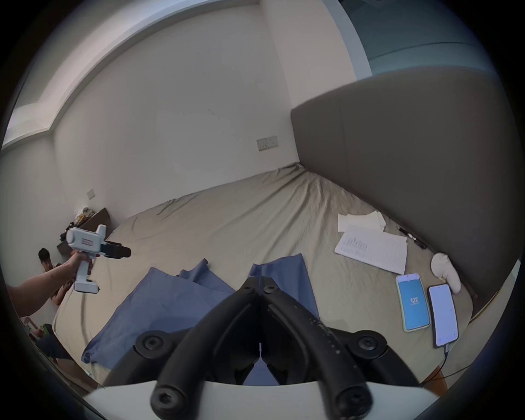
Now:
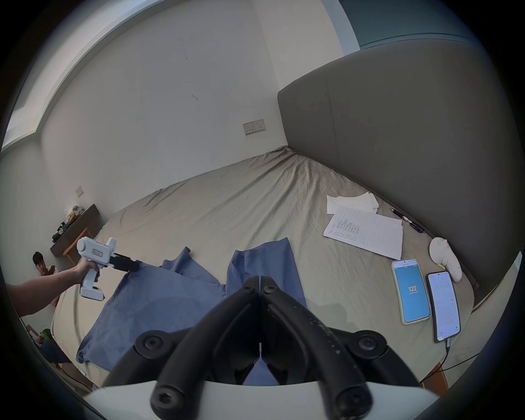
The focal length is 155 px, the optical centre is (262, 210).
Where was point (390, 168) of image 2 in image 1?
[397, 189]
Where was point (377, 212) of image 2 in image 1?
[384, 230]
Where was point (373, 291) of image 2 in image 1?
[378, 302]
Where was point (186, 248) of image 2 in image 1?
[204, 260]
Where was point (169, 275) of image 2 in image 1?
[187, 284]
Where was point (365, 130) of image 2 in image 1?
[375, 153]
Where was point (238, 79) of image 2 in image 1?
[253, 95]
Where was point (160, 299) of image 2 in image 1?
[177, 306]
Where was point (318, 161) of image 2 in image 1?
[329, 179]
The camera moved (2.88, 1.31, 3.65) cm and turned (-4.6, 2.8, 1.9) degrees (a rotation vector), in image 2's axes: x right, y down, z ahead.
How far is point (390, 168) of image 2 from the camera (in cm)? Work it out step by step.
In image 1: (397, 189)
Lens distortion: too large to triangulate
Estimated depth ≈ 34.8 cm
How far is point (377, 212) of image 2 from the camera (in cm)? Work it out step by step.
In image 1: (384, 230)
Lens distortion: too large to triangulate
Estimated depth ≈ 39.0 cm
